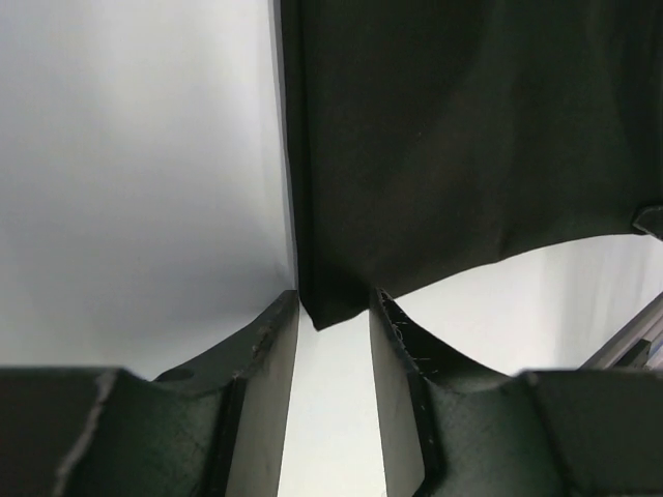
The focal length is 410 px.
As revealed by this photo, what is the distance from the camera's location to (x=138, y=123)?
0.348 ft

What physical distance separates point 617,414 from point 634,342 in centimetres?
55.0

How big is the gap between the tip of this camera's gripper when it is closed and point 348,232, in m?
0.03

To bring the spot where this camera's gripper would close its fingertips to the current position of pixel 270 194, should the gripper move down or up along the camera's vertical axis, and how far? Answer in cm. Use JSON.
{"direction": "up", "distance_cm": 3.7}

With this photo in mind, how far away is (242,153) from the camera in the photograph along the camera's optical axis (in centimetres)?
12.6

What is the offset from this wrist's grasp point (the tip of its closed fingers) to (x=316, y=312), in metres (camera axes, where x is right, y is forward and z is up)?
(-0.005, 0.002, -0.005)

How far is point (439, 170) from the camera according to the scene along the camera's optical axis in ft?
0.56

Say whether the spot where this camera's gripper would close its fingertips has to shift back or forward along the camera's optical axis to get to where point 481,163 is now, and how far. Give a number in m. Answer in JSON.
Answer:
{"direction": "forward", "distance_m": 0.034}

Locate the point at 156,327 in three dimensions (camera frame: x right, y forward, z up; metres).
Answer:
(-0.054, 0.122, -0.023)

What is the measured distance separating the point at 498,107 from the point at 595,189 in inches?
4.19

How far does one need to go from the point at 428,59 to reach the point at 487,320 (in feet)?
0.52

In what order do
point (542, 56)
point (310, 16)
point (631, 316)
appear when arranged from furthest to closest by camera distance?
point (631, 316)
point (542, 56)
point (310, 16)

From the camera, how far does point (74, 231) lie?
0.337 feet

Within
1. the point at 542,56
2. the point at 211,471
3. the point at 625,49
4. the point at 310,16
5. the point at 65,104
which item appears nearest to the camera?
the point at 211,471

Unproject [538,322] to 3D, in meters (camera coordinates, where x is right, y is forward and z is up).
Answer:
(0.148, 0.294, -0.052)

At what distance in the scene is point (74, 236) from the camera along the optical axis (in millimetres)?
103

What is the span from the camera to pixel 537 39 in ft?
0.61

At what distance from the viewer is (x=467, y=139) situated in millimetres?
175

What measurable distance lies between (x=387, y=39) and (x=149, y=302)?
4.57 inches

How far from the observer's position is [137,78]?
0.10 meters

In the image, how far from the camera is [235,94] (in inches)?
4.73

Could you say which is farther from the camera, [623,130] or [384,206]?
[623,130]

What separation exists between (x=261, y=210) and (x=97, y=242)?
4.9 cm

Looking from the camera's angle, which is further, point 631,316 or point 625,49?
point 631,316

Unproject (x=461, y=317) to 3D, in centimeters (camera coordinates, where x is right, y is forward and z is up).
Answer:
(7.1, 22.6, -3.7)

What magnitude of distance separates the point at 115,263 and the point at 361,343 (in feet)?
0.35

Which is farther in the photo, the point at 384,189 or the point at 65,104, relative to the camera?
the point at 384,189
